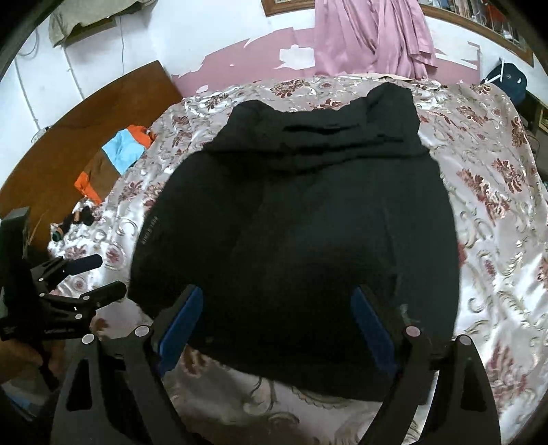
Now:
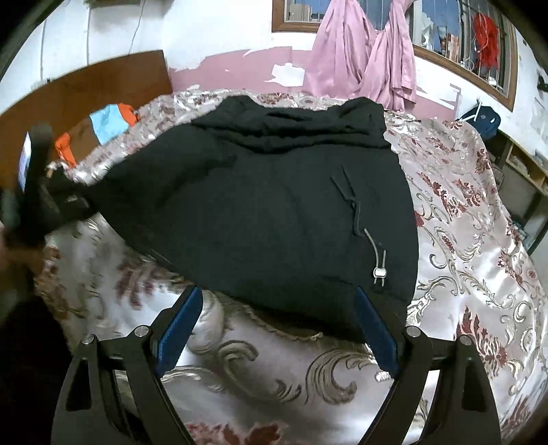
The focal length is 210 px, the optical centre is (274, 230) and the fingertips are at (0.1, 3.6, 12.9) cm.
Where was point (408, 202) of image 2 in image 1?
[452, 229]
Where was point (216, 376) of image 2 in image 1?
[265, 436]
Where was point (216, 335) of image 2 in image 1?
[265, 408]
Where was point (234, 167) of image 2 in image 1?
[259, 200]
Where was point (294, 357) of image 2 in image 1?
[327, 421]
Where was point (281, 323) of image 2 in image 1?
[320, 395]
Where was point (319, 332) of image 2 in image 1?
[351, 399]
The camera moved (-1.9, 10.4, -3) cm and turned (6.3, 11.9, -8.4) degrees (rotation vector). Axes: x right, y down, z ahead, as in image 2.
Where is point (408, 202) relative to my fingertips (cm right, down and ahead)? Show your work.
Same point in image 1: (452, 229)
Lens distortion: too large to triangulate
Depth by eye ~ 25.2 cm
Right of the camera ~ 19.0 cm
Down from the camera ~ -4.0 cm
From the fingertips = (right, down, depth) - fingertips = (19.0, -4.0, 25.2) - (0.1, 3.6, 12.9) = (18.9, -7.6, 12.3) cm
Between the fingers? no
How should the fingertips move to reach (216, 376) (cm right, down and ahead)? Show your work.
Same point in image 1: (265, 436)
Lens distortion: too large to triangulate
Depth by eye ~ 14.0 cm
Right of the camera ~ -4.9 cm
Down from the camera ~ 12.3 cm
From the fingertips = (right, down, depth) - fingertips = (-4.9, 12.3, 14.0) - (0.1, 3.6, 12.9) = (-5.0, 8.7, 1.1) cm
Between the fingers? no
